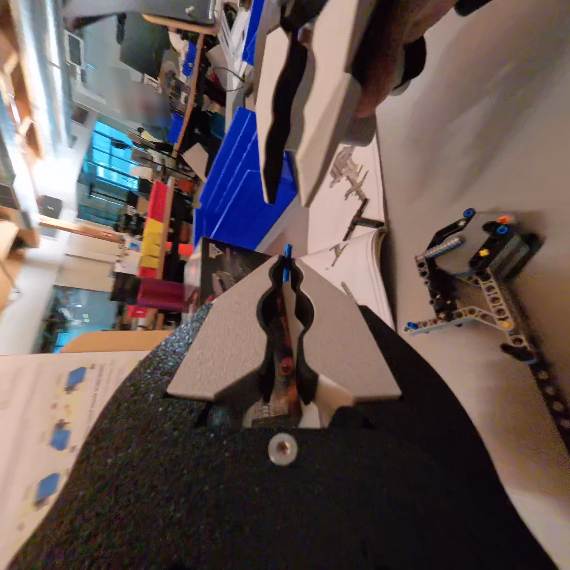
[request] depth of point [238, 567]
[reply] 36 mm.
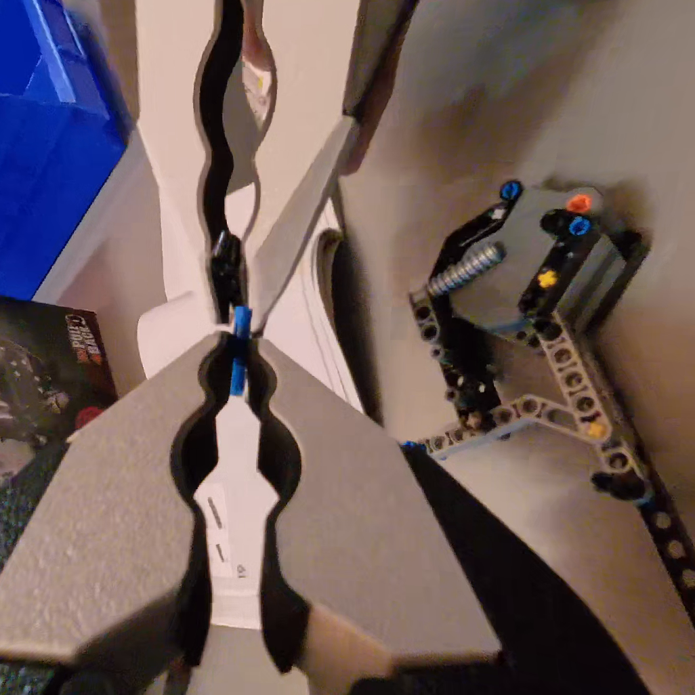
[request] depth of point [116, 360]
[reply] 366 mm.
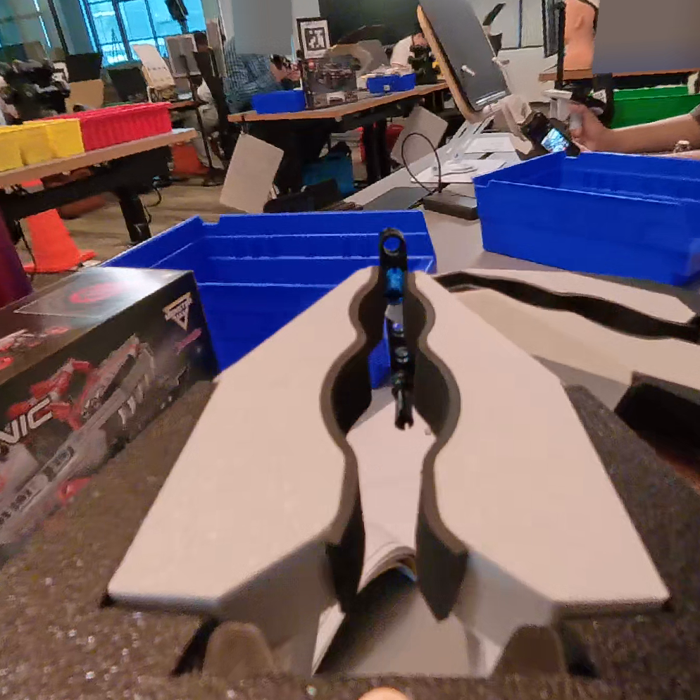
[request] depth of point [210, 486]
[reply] 80 mm.
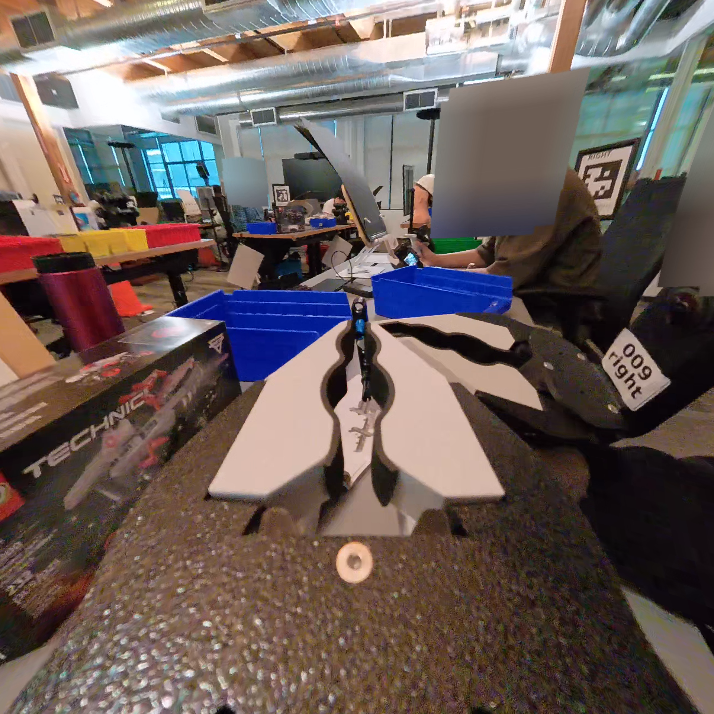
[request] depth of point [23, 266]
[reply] 1218 mm.
